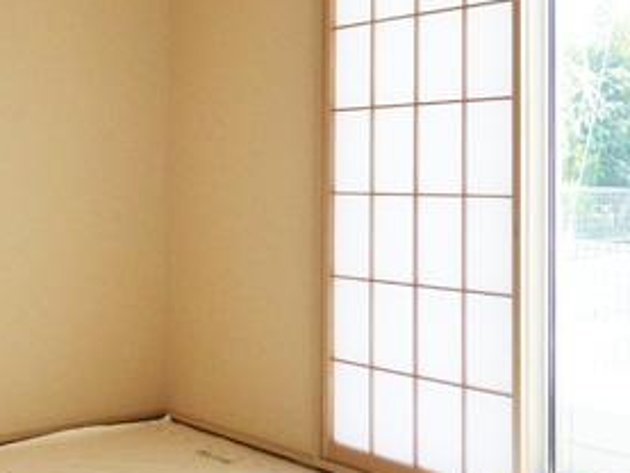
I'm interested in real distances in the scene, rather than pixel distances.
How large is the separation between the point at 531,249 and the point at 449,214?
37 cm

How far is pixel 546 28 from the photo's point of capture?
3257 millimetres

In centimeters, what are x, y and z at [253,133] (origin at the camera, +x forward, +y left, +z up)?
(435, 27, 45)

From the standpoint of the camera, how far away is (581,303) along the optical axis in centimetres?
349

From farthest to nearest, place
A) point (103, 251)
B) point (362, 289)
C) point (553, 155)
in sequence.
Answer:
1. point (103, 251)
2. point (362, 289)
3. point (553, 155)

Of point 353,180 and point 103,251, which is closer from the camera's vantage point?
point 353,180

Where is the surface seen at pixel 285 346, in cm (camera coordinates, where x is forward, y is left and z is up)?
(424, 12, -45)

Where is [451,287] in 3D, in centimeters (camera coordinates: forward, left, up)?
(356, -48, -18)

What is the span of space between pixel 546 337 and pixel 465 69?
0.94 m

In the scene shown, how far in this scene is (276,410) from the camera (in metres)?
4.28

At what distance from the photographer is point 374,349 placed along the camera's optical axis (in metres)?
3.87

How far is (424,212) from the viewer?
12.0 feet

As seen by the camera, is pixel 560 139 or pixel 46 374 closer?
pixel 560 139

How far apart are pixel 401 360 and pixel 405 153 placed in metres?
0.76

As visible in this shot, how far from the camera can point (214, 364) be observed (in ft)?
15.1

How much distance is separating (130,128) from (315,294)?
130 cm

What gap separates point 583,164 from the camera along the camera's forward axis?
11.3ft

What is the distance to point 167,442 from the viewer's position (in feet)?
14.5

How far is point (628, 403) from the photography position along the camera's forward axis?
346cm

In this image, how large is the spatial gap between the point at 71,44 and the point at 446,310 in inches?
83.4

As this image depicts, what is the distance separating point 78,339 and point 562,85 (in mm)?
2469

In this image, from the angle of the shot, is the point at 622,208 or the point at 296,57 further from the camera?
the point at 296,57

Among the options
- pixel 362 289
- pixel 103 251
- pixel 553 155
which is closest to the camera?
pixel 553 155
